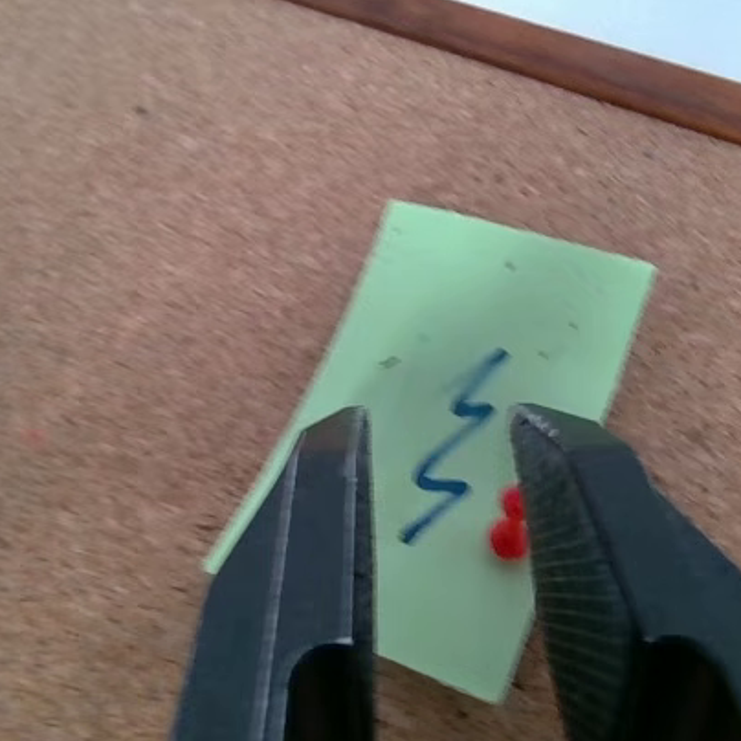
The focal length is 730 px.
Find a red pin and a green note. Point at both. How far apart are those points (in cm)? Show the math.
Red pin: pixel (505, 523), depth ≈ 12.0 cm
Green note: pixel (446, 437), depth ≈ 13.0 cm
Difference across the image ≈ 1.6 cm
Depth difference = 13.0 - 12.0 = 1.0 cm
Straight-line distance = √(difference across the image² + depth difference²) = √(1.6² + 1.0²) = 1.9 cm
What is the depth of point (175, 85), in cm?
19.4
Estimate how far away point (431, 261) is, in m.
0.152
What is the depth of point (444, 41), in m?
0.192
